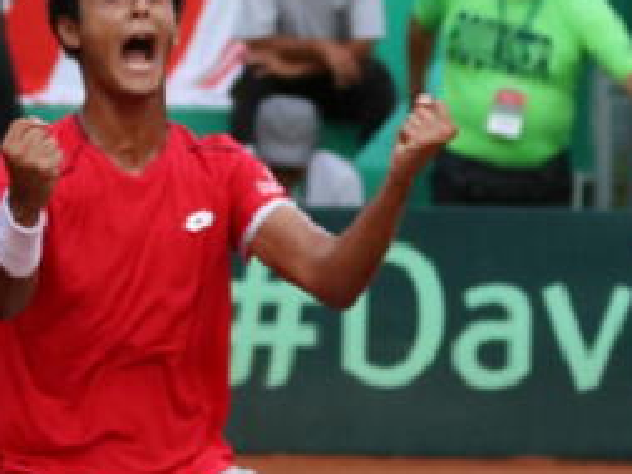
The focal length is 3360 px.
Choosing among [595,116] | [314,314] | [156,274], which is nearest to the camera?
[156,274]

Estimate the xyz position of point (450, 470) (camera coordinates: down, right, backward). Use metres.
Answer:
(0.88, 0.51, -12.69)

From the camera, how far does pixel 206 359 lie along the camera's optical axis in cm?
713

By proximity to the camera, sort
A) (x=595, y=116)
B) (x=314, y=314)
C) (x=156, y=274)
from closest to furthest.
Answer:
1. (x=156, y=274)
2. (x=314, y=314)
3. (x=595, y=116)

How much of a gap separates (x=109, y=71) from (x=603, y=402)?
6283 mm

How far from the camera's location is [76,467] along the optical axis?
703 centimetres

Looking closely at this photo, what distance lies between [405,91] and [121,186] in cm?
918

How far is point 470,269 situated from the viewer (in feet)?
42.8

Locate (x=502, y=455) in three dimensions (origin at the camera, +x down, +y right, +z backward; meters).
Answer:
(0.84, 0.72, -13.03)

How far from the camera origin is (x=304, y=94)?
15.0 m

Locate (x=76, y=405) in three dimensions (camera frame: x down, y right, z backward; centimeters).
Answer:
(35, -50, -703)

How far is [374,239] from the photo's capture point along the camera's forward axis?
6.73 m

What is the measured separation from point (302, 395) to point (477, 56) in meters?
1.89

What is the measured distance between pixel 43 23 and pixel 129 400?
9890 mm

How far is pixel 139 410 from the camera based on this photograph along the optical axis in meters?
7.03

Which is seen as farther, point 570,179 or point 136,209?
point 570,179

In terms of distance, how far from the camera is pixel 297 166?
14.4 metres

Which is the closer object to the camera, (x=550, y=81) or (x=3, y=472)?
(x=3, y=472)

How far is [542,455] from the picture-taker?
13054 mm

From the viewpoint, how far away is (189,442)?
712 centimetres

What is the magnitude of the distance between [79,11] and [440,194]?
716 cm

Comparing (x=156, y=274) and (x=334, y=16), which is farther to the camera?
(x=334, y=16)

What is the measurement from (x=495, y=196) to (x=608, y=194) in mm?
2032
